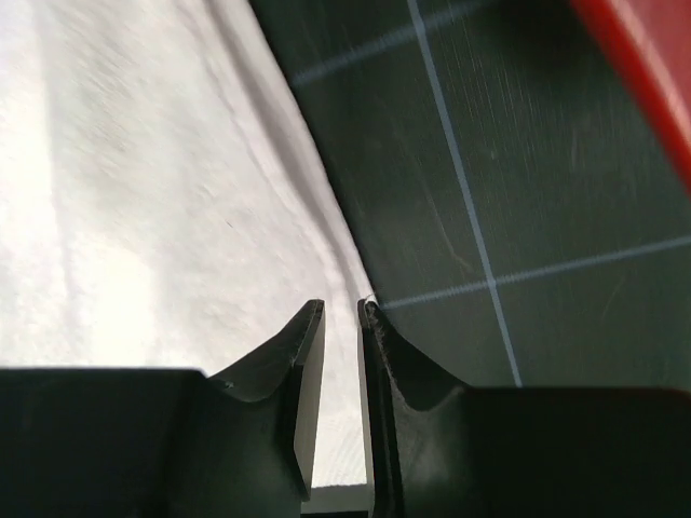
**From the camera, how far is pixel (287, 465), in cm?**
7.3 cm

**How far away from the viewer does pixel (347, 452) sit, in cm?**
26.9 cm

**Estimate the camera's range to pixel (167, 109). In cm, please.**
17.1 cm

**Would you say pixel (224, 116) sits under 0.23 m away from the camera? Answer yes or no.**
yes

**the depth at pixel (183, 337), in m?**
0.222 m

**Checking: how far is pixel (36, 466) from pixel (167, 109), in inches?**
6.6 in

